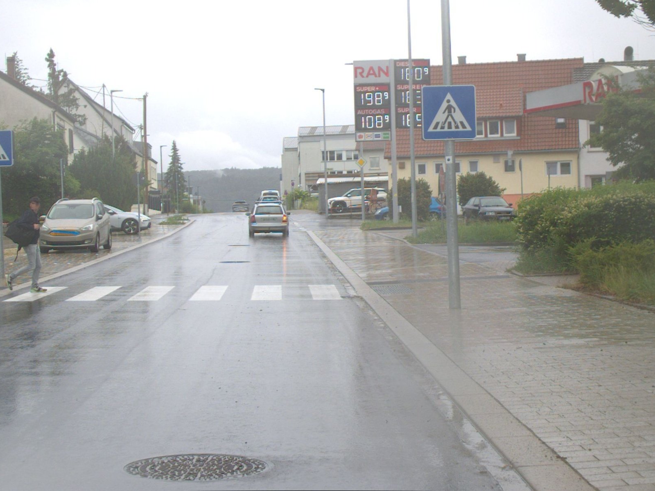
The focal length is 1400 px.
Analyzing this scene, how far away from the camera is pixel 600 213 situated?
26148 millimetres

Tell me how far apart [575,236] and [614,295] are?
21.9 ft

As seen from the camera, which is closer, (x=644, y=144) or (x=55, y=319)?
(x=55, y=319)

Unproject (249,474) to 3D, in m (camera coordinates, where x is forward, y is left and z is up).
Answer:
(8.06, 0.45, -1.31)

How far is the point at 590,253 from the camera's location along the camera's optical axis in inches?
877

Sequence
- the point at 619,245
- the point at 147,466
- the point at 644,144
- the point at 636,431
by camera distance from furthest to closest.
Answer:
the point at 644,144 → the point at 619,245 → the point at 636,431 → the point at 147,466

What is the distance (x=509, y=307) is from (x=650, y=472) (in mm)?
11664

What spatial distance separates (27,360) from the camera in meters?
29.5

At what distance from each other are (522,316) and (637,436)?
9.13m

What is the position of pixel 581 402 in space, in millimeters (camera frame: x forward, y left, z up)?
(10566, -1904, -1173)

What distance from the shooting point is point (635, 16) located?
1896 centimetres

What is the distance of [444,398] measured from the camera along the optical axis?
37.2 ft

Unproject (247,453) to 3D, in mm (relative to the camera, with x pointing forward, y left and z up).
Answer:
(8709, 497, -1282)

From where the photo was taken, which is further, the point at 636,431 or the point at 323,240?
the point at 323,240

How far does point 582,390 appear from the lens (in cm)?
1110

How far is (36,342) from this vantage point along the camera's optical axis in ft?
97.1

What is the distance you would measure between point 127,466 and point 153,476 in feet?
0.90

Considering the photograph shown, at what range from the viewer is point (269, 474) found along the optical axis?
26.6 feet

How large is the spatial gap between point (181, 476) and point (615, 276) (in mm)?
14489

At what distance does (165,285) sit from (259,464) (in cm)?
1771

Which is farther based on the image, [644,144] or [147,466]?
[644,144]

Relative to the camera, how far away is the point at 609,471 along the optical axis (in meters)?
7.89

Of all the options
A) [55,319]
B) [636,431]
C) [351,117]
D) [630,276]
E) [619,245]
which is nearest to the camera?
[636,431]
